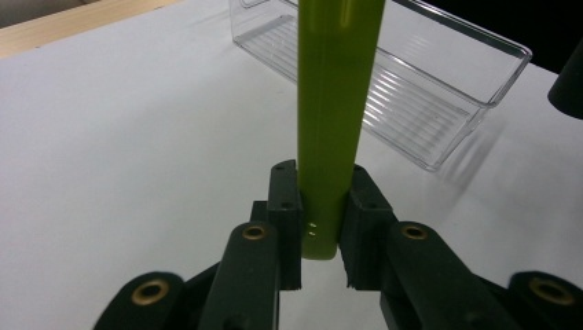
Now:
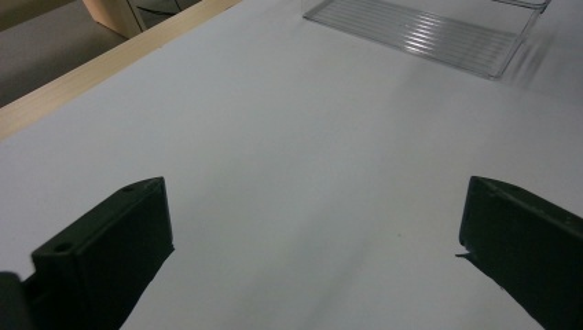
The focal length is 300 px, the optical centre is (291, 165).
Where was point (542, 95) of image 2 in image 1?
[479, 202]
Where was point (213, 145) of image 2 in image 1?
[38, 212]
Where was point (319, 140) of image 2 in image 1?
[187, 228]
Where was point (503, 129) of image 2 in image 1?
hidden
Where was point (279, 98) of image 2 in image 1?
[159, 151]
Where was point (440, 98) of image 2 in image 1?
hidden
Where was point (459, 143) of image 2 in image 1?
hidden
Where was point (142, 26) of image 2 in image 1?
out of view
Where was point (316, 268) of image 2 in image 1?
out of view
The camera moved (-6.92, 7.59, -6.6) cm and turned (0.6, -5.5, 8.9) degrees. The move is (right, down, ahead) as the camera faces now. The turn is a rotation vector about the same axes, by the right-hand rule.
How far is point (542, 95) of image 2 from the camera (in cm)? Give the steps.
In image 1: (479, 202)
Lens distortion: small
Without the rotation = (479, 202) rotated by (-0.6, 5.5, -8.9) degrees = (526, 174)
Disparity in y = 174 - 95 = 79 px
Pixels from centre = 174 - 165 = 9 px
Depth = (focal length * move down - pixels from centre * move ahead) / disparity = (300 * 7.59 - 9 * (-6.6)) / 79 = (2277 - (-59.4)) / 79 = 2336.4 / 79 = 29.6 cm
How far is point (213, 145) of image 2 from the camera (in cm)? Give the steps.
In image 1: (38, 212)
Lens distortion: small
Without the rotation = (38, 212) rotated by (-0.6, 5.5, -8.9) degrees = (93, 246)
Disparity in x = 93 - 213 = -120 px
Pixels from centre = 93 - 291 = -198 px
Depth = (focal length * move right - pixels from centre * move ahead) / disparity = (300 * (-6.92) - (-198) * (-6.6)) / (-120) = (-2076 - 1306.8) / (-120) = -3382.8 / (-120) = 28.2 cm
